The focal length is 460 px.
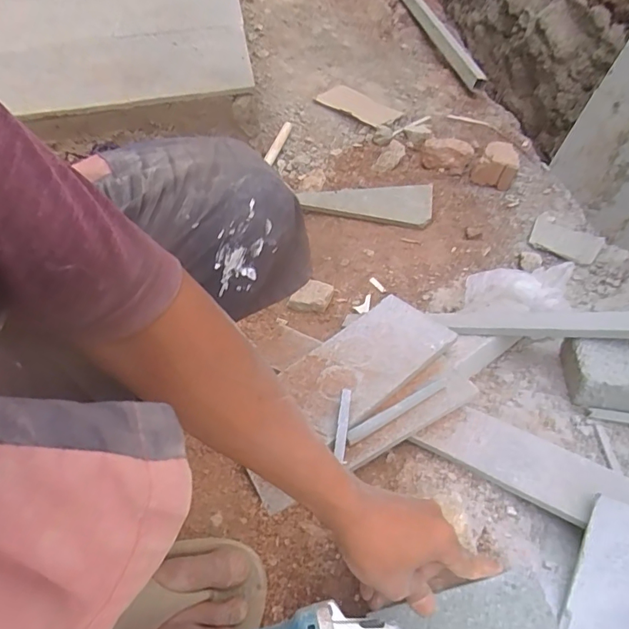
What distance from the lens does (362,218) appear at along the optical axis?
3.063 feet

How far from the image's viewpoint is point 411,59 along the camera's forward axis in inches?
56.85

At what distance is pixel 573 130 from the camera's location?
5.418 feet

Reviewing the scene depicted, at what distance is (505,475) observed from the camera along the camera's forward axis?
525mm

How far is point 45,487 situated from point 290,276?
32.2 centimetres

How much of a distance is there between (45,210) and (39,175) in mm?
18

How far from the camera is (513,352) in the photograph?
693 mm

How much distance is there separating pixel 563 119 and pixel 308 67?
1119 millimetres

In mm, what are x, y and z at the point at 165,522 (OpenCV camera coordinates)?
(-40, 56, 125)

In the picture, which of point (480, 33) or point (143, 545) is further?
point (480, 33)

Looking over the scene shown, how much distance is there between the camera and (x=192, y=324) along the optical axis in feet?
0.942

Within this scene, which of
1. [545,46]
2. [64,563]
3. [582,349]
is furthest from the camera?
[545,46]

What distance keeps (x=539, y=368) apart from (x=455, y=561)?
367mm

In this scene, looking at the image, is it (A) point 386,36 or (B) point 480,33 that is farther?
(B) point 480,33

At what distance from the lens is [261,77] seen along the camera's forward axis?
4.442 ft

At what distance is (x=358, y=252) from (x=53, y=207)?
2.228 feet

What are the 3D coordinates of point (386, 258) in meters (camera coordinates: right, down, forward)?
(0.135, -0.105, 0.874)

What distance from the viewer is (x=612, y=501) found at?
46.9 centimetres

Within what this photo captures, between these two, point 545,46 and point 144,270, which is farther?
point 545,46

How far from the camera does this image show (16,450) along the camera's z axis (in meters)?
0.104

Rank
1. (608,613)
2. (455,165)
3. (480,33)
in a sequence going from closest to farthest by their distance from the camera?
(608,613) < (455,165) < (480,33)

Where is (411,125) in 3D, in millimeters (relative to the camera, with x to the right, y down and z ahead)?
(235, -459, 1129)

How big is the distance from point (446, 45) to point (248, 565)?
1464 millimetres
